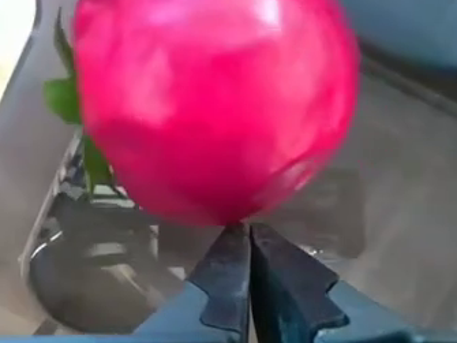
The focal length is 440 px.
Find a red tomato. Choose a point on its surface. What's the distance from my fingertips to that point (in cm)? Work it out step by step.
Where the fingertips would meet: pixel (255, 243), depth ≈ 10.9 cm
Red tomato: pixel (218, 51), depth ≈ 8.7 cm
Forward = object depth - fingertip depth = 8.7 - 10.9 = -2.2 cm
Right of the fingertips ≈ -0.9 cm
Down from the fingertips ≈ -4.1 cm
Distance = √(forward² + right² + down²) = √((-2.2)² + (-0.9)² + (-4.1)²) = 4.7 cm
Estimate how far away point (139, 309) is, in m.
0.153
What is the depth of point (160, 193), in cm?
10.0
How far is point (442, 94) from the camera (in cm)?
15.5
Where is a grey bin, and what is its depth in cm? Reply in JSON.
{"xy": [448, 213], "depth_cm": 16.0}
